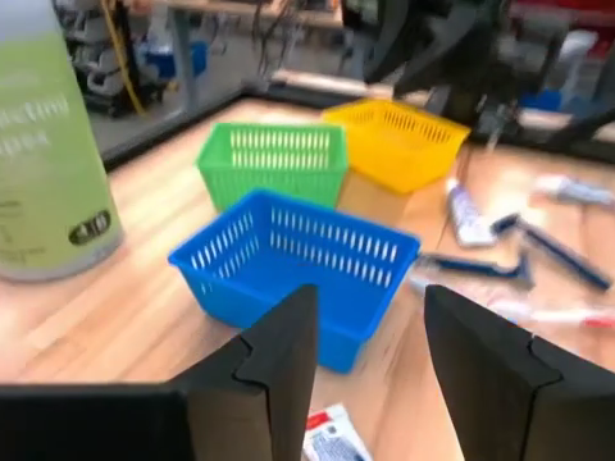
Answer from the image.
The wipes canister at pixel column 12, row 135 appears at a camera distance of 11 inches.
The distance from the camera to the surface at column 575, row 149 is 22 inches.
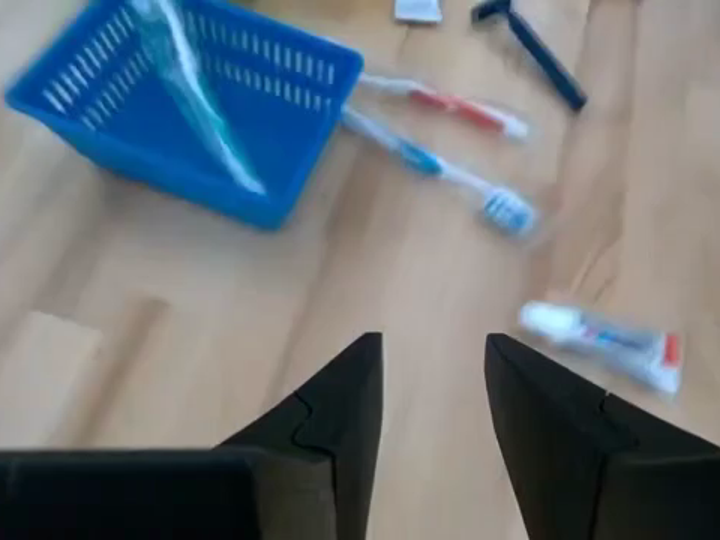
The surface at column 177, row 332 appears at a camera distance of 11 inches.
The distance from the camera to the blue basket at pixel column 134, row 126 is 12 inches.
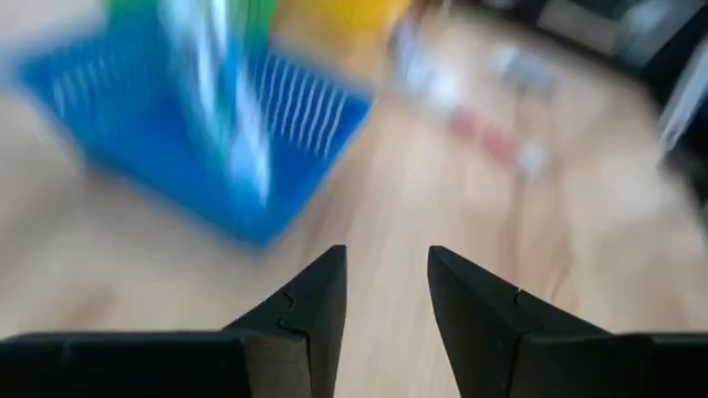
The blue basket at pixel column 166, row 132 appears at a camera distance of 9 inches.
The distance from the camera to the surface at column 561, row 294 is 10 inches.
